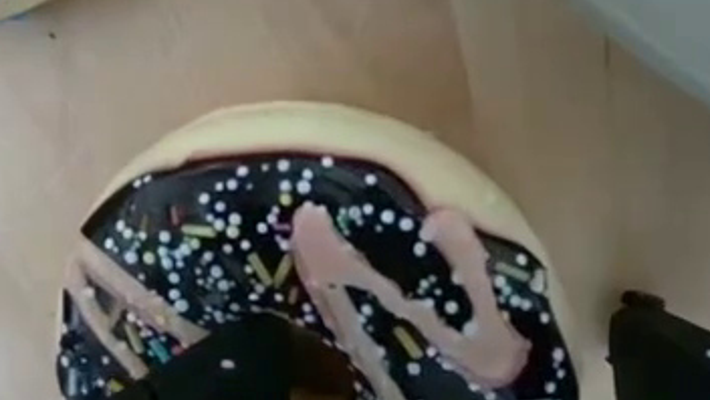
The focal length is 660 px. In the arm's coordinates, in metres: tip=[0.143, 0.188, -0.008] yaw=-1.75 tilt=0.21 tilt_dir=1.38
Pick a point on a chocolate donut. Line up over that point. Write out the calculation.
Chocolate donut: pixel (315, 338)
Going straight down, the gripper lands at: (451, 320)
Gap right in the picture ≈ -0.017 m
Gap up in the picture ≈ 0.007 m, ignoring height (the point only appears below the landing spot because of the viewpoint)
Picture right, in the arm's axes = (cos(yaw), sin(yaw)) = (cos(-1.75), sin(-1.75)) = (-0.178, -0.984)
Picture up, in the arm's axes = (-sin(yaw), cos(yaw)) = (0.984, -0.178)
Move = gap right · picture right + gap up · picture up = -0.017 · (-0.178, -0.984) + 0.007 · (0.984, -0.178) = (0.010, 0.015) m
Goal = tip + move = (0.143, 0.188) + (0.010, 0.015) = (0.153, 0.203) m
Length of the move = √(0.010² + 0.015²) = 0.018 m
Lined up before the move (within 0.02 m)? 0.018 < 0.02, so yes
